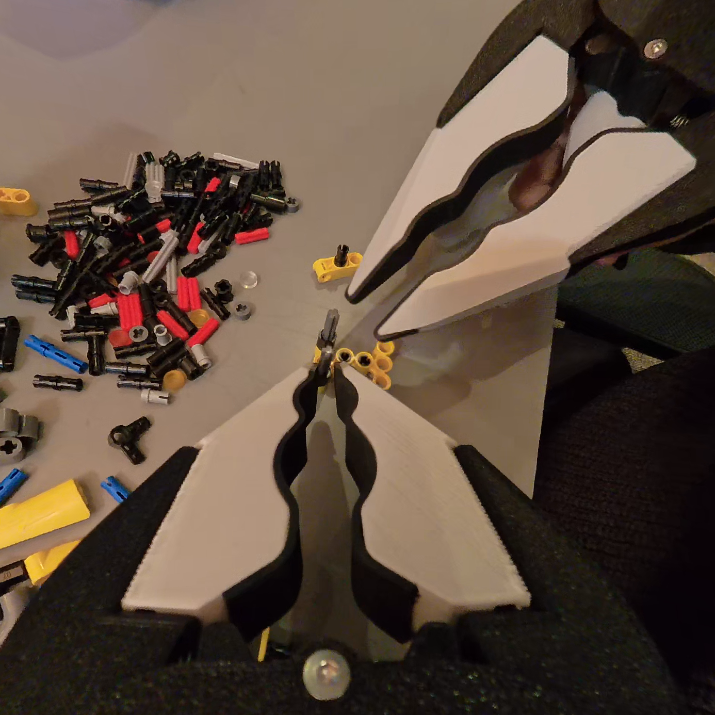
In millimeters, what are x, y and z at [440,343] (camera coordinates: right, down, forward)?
(38, -5, 200)

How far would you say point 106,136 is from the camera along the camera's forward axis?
0.708 ft

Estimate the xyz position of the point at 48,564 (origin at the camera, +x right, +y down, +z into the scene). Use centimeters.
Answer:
(-9.9, 6.6, 11.9)

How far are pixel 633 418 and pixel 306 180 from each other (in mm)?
203

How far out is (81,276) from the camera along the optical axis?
0.170 m

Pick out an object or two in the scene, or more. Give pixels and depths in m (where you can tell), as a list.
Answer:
- grey pin [329, 329]: 0.161 m
- bench [210, 48]: 0.263 m
- yellow beam [366, 359]

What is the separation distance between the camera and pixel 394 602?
0.066 metres

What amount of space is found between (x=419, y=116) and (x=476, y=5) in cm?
13.8

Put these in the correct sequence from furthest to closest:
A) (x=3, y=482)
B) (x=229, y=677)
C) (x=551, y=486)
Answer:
(x=551, y=486) > (x=3, y=482) > (x=229, y=677)

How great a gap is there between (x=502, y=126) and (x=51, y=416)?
0.622ft

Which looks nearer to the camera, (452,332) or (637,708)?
(637,708)

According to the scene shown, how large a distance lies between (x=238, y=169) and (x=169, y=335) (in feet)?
0.323

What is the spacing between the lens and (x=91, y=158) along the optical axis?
0.207 meters

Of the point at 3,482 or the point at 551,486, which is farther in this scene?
the point at 551,486

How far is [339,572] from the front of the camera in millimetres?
143

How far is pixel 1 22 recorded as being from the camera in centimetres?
23.7

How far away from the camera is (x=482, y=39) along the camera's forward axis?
323mm

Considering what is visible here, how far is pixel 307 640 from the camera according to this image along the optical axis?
0.130m
